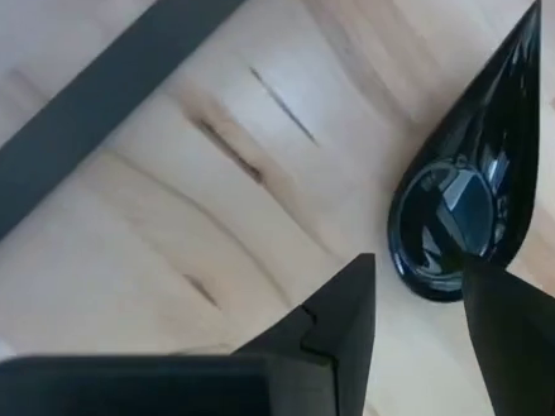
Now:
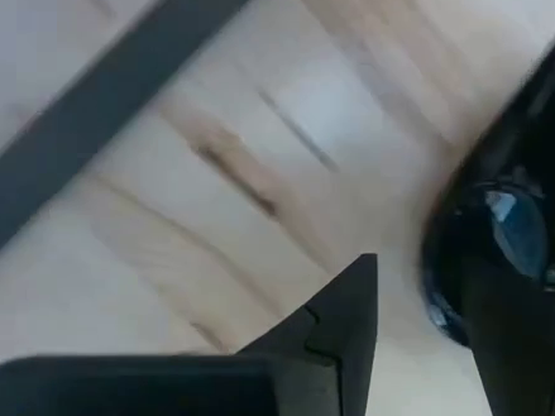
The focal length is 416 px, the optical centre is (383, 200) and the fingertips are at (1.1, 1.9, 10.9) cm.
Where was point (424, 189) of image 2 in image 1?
[393, 162]
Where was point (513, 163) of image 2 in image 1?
[468, 145]
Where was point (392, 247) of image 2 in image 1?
[365, 212]
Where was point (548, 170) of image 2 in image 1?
[497, 149]
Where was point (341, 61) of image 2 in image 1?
[326, 50]
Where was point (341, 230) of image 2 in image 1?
[322, 197]
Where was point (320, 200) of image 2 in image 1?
[304, 169]
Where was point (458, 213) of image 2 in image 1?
[423, 185]
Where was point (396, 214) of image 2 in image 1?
[369, 184]
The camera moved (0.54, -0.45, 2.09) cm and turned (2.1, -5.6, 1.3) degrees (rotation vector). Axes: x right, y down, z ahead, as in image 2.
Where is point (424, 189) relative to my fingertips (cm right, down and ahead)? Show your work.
Same point in image 1: (393, 162)
Lens distortion: small, but the shift is too small to rely on once the turn is undone
Depth: about 12.2 cm
Right of the camera = (x - centre x) * depth / focal length = (424 - 383) * 12.2 / 416 = 1.2 cm
Down from the camera = (y - centre y) * depth / focal length = (189 - 200) * 12.2 / 416 = -0.3 cm
Offset = (right, down, depth) - fingertips = (1.2, -0.3, 12.2) - (1.1, 1.9, 10.9) = (0.1, -2.2, 1.3) cm
Would the fingertips close on that exact spot? no
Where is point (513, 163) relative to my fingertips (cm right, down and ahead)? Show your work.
Same point in image 1: (468, 145)
Lens distortion: small
Without the rotation = (468, 145) rotated by (-2.1, 5.6, -1.3) degrees = (510, 157)
Shift in y = 157 - 163 = -6 px, too small to triangulate
Depth: about 11.3 cm
Right of the camera = (x - centre x) * depth / focal length = (513 - 383) * 11.3 / 416 = 3.5 cm
Down from the camera = (y - centre y) * depth / focal length = (163 - 200) * 11.3 / 416 = -1.0 cm
Offset = (right, down, depth) - fingertips = (3.5, -1.0, 11.3) - (1.1, 1.9, 10.9) = (2.4, -2.9, 0.4) cm
Would the fingertips close on that exact spot? no
